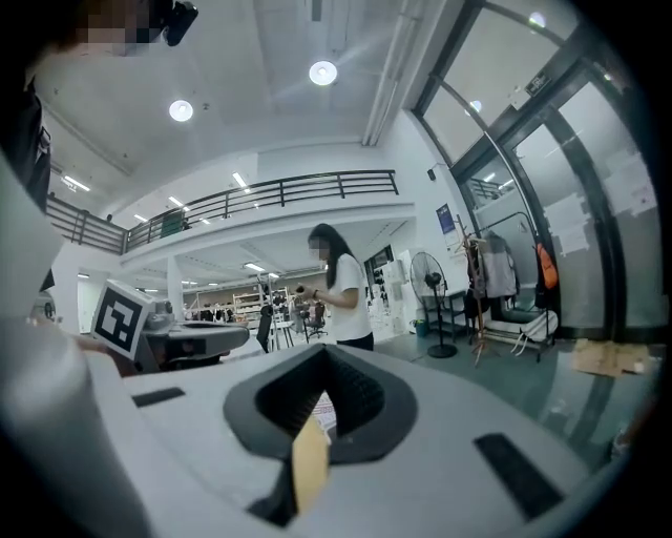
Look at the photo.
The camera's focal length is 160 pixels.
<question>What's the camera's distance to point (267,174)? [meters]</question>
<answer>3.299 m</answer>
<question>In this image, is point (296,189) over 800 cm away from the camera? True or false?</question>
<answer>false</answer>
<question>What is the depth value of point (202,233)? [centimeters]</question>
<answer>261.8 cm</answer>
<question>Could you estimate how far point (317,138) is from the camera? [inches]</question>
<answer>132.1 in</answer>
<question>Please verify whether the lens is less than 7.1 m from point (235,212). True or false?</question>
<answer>true</answer>
